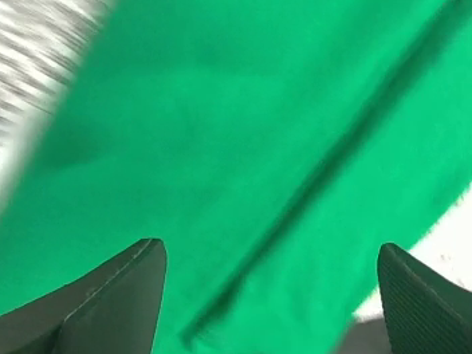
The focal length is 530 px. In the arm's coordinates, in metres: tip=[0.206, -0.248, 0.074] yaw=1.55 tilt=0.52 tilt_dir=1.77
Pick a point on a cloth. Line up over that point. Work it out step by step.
Cloth: pixel (271, 267)
Where the gripper would land: (185, 137)
Error right in the picture ≈ 0.034 m
Error up in the picture ≈ -0.093 m
Picture right, in the arm's axes = (cos(yaw), sin(yaw)) = (cos(1.55), sin(1.55)) = (0.021, 1.000)
Picture up, in the arm's axes = (-sin(yaw), cos(yaw)) = (-1.000, 0.021)
Move = error right · picture right + error up · picture up = 0.034 · (0.021, 1.000) + (-0.093) · (-1.000, 0.021) = (0.094, 0.032) m
Goal = tip + move = (0.206, -0.248) + (0.094, 0.032) = (0.300, -0.216) m
Distance to move = √(0.094² + 0.032²) = 0.099 m
Lined up already (within 0.02 m)? 0.099 ≥ 0.02, so no
